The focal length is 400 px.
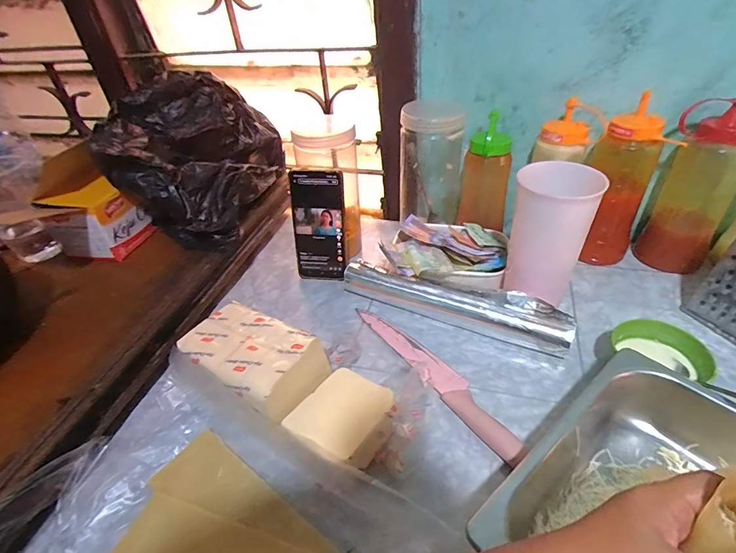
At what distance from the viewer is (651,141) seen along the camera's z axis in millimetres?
512

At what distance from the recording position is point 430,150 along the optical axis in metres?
0.65

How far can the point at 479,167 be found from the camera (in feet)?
1.93

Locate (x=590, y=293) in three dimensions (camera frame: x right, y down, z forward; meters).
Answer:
(0.315, 0.024, 0.562)

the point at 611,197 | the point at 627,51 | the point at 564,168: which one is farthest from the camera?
the point at 611,197

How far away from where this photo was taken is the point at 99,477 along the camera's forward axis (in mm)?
374

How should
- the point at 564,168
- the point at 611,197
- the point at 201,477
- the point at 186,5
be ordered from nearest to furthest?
1. the point at 201,477
2. the point at 564,168
3. the point at 611,197
4. the point at 186,5

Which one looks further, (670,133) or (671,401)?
(670,133)

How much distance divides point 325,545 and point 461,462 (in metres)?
0.14

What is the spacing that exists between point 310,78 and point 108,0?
0.32 meters

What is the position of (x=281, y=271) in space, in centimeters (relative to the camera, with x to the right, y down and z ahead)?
(-14.3, -0.8, 65.4)

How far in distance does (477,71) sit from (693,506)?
0.54m

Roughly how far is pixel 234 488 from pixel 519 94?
600 mm

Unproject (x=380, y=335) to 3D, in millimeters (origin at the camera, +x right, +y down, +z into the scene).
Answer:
(16, 78, 524)

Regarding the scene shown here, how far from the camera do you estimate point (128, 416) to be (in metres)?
0.44

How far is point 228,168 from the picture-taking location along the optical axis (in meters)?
0.58

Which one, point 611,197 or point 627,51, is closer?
point 627,51

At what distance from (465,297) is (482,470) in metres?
0.21

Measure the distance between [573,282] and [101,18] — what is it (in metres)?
0.82

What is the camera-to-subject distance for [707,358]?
408 mm

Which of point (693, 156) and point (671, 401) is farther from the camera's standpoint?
point (693, 156)

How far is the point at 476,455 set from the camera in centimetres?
39.4

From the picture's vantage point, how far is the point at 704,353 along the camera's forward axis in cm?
41.3
